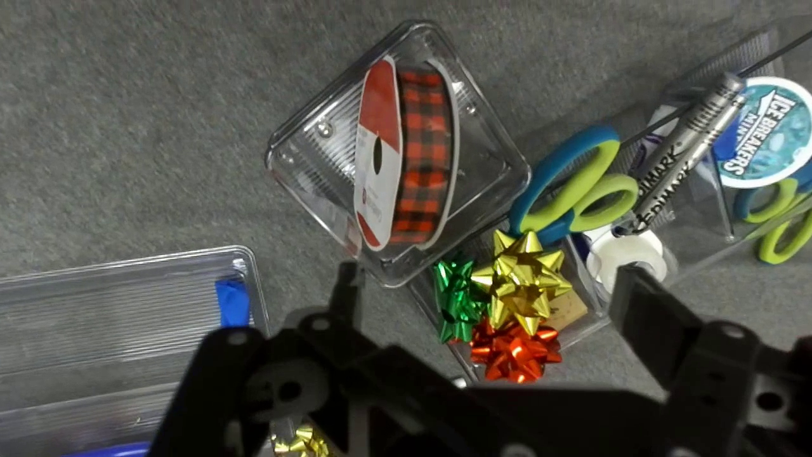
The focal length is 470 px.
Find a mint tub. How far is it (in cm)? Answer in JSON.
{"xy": [767, 130], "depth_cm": 32.2}
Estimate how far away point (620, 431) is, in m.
0.085
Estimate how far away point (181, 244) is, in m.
0.322
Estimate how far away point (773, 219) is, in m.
0.389
